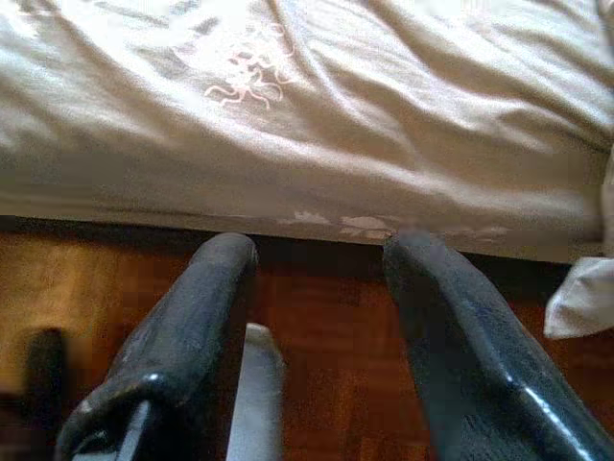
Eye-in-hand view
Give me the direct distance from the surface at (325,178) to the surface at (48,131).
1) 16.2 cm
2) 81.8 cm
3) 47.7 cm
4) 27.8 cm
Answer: 1
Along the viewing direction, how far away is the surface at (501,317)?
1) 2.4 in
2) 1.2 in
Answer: 1
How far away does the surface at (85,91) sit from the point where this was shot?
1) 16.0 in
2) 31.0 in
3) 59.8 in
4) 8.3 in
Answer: 4
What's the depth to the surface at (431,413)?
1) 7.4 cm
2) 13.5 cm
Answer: 1
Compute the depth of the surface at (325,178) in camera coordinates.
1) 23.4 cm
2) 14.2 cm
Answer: 1
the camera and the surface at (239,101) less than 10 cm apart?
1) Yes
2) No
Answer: 2
